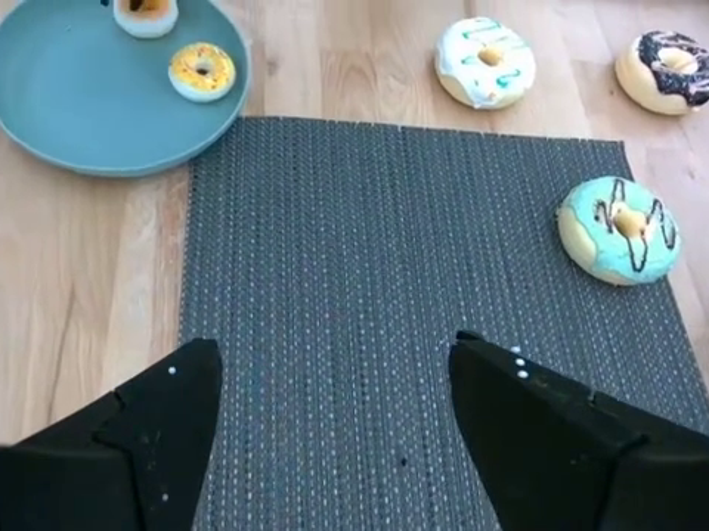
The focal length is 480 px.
**What depth does the camera see the yellow-iced donut at (x=203, y=73) at? I need it in millimeters. Roughly is fine.**
348 mm, roughly.

**I'm curious how wide the yellow-iced donut at (x=203, y=73) is. I need it in millimeters. Roughly is fine.**
Probably around 47 mm.

